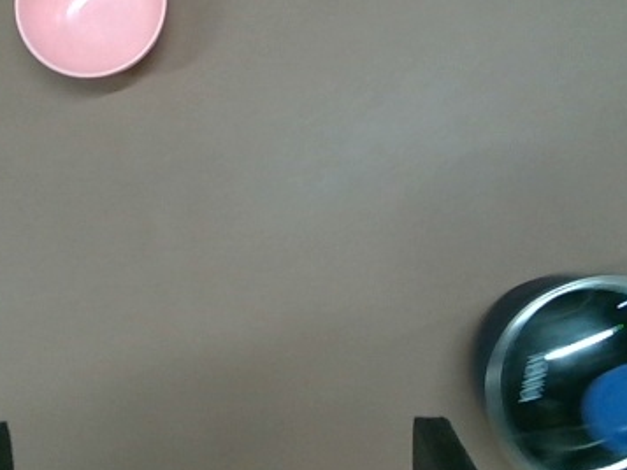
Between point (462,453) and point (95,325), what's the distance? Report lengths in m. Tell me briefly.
The direct distance between point (462,453) and point (95,325) works out to 0.539 m.
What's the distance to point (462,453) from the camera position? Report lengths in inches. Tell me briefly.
The camera is separated from point (462,453) by 5.4 in.
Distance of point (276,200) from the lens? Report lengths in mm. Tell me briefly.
Relative to the camera, point (276,200) sits at a depth of 620 mm.
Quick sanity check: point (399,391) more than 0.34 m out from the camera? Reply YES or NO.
YES
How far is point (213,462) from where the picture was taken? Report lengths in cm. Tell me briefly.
Point (213,462) sits 62.1 cm from the camera.
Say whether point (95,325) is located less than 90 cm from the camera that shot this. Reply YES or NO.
YES
